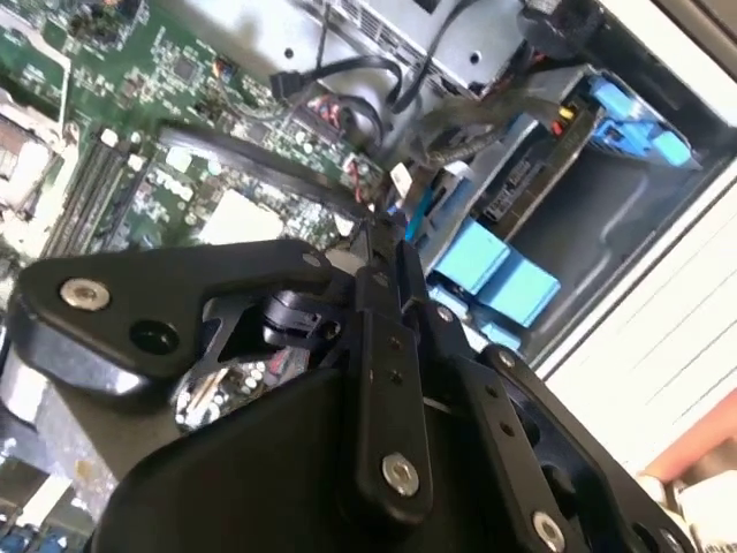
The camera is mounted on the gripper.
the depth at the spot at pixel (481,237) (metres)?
Approximately 0.195 m.
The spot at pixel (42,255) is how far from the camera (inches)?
12.6 in or so.
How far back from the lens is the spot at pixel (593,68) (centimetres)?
It's about 17.5 cm away.
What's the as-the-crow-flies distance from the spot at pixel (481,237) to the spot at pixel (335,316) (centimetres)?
~10.7 cm
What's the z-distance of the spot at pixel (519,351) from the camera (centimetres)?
Estimated at 22.3 cm.
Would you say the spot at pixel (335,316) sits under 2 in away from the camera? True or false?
False
